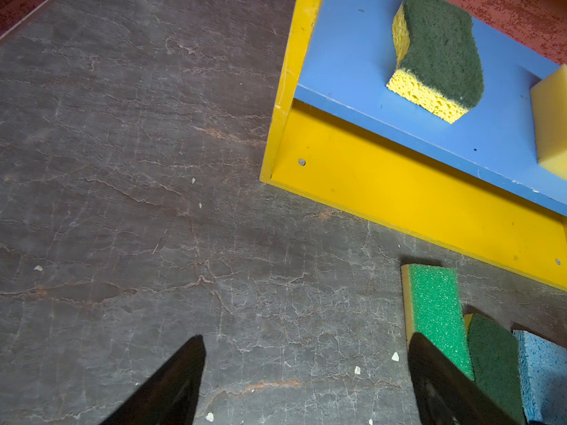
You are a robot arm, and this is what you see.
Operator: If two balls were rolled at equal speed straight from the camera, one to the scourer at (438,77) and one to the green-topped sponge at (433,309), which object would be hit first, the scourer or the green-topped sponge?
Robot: the scourer
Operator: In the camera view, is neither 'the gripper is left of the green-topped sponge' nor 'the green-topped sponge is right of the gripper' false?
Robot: yes
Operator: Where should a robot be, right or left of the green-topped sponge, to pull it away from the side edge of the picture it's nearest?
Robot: left
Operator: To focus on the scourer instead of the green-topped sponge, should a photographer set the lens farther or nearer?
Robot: nearer
